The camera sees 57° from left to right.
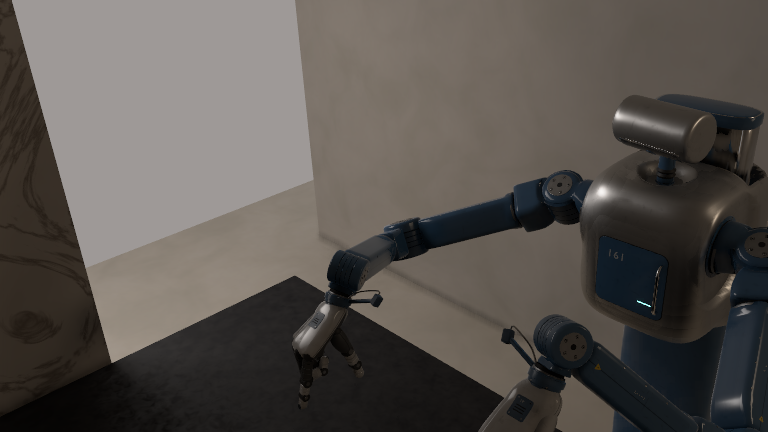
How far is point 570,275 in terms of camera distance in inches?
122.66

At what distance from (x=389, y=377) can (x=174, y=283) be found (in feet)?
7.871

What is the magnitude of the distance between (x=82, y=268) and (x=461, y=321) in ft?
6.793

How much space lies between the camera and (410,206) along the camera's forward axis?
3.772m

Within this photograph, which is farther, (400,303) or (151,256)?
(151,256)

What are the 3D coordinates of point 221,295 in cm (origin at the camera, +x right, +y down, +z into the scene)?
(-90.9, 44.5, 396.5)

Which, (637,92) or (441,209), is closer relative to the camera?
(637,92)

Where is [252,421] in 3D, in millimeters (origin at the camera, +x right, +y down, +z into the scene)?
(-355, 555, 1915)

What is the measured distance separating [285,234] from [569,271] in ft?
6.813

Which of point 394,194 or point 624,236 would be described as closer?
point 624,236

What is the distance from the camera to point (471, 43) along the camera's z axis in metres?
3.083

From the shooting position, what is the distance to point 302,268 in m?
4.188

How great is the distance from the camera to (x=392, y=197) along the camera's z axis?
12.663ft

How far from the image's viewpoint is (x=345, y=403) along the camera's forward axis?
196.0 cm

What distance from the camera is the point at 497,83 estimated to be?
3052 mm

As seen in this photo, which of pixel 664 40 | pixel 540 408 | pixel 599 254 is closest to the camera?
pixel 540 408

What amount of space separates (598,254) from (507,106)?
55.55 inches

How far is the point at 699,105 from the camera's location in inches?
68.03

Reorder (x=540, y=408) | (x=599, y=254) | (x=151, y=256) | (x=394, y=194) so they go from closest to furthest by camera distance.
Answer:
(x=540, y=408), (x=599, y=254), (x=394, y=194), (x=151, y=256)

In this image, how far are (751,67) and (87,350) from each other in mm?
2241

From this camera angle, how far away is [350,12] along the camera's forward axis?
3.598 m

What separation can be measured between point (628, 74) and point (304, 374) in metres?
1.702

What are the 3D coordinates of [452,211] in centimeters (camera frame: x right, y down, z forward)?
(19.2, -1.3, 198.5)
